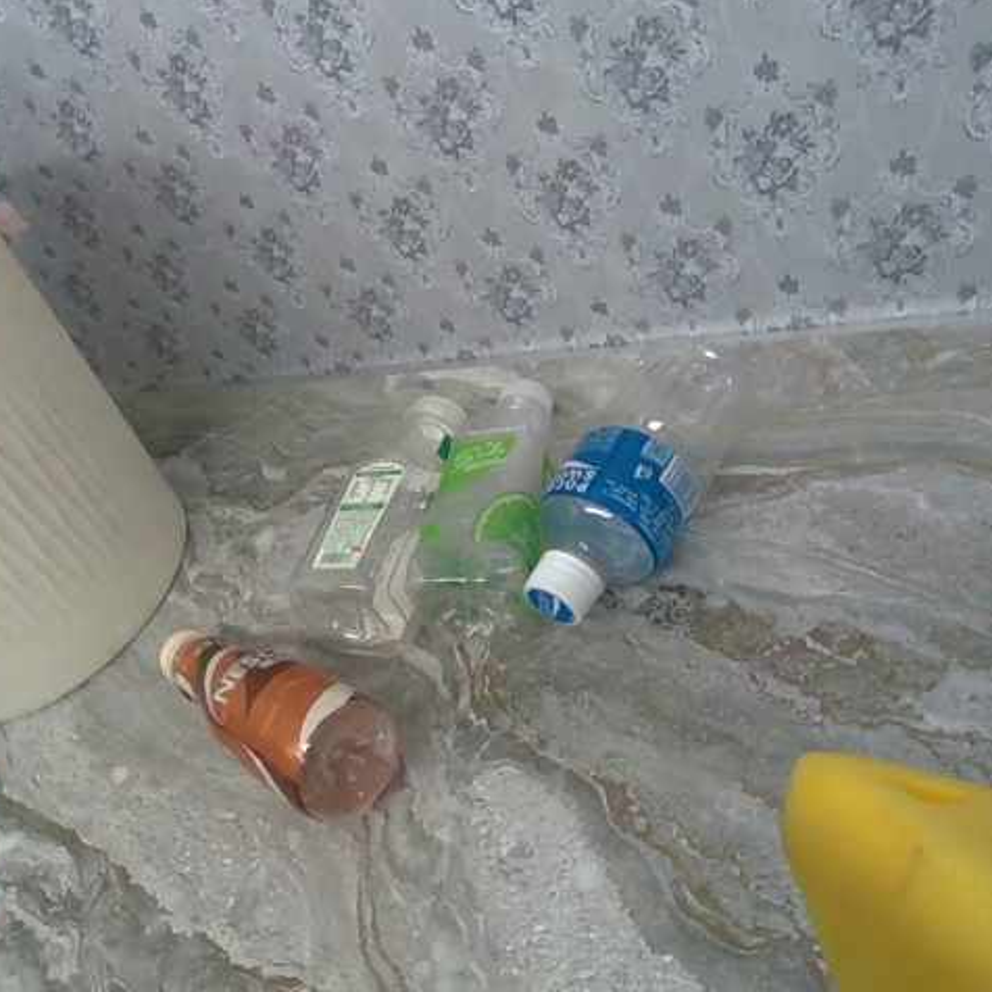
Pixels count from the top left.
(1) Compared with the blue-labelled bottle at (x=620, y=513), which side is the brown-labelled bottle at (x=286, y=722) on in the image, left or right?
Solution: Left.
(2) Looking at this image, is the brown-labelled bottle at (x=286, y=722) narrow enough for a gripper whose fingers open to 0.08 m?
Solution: Yes.
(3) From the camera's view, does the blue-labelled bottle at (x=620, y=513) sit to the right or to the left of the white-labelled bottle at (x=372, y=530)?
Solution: Right.
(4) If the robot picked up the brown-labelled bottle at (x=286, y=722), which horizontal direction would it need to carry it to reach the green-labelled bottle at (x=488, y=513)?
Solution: Right.
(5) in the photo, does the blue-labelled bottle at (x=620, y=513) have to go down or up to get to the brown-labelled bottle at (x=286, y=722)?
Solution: Down.
